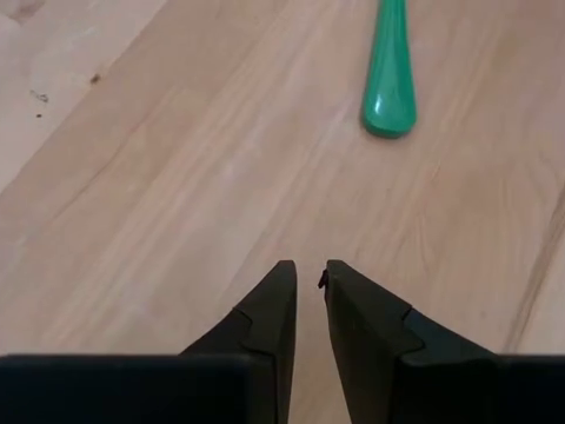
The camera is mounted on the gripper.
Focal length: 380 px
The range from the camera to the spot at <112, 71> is 16.3 cm.
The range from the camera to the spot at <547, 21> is 18.4 cm.
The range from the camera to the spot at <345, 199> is 15.0 cm.
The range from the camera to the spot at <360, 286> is 8.9 cm.
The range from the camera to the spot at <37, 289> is 13.4 cm.
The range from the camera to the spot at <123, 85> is 16.1 cm.
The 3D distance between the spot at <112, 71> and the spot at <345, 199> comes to 11.4 cm.
